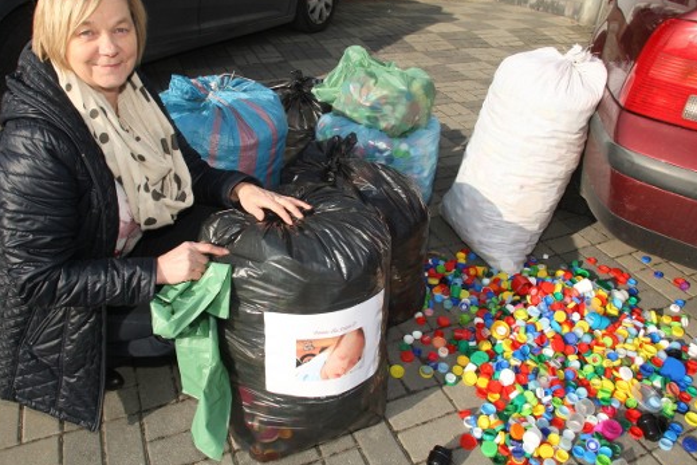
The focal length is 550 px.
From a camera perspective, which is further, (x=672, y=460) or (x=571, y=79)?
(x=571, y=79)

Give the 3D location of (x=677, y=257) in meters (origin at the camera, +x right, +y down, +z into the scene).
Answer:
(1.33, 0.10, 2.26)

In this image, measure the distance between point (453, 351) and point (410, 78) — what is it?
152 cm

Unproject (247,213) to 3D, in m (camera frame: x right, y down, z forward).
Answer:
(-0.33, -0.06, 1.81)

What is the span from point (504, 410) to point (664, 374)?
2.52ft

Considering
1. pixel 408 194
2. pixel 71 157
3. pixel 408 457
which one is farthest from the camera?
pixel 408 194

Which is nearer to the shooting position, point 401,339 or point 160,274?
point 160,274

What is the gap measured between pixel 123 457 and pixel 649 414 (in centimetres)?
193

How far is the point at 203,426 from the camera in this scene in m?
1.77

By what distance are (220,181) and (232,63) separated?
3777 millimetres

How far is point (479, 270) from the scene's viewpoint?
288 centimetres

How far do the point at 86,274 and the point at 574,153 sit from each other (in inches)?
86.8

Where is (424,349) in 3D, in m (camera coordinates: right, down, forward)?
(0.33, 0.51, 2.43)

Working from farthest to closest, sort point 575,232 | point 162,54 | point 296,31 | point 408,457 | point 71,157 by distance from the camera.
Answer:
point 296,31
point 162,54
point 575,232
point 408,457
point 71,157

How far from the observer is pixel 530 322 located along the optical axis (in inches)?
101

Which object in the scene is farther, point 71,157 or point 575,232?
point 575,232

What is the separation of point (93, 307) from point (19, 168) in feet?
1.56

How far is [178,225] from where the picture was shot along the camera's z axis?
2.16m

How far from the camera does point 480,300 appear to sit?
2724 millimetres

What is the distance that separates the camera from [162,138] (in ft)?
6.40

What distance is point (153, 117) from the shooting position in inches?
75.4

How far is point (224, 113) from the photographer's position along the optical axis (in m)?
2.61

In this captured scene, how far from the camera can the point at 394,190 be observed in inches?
91.1
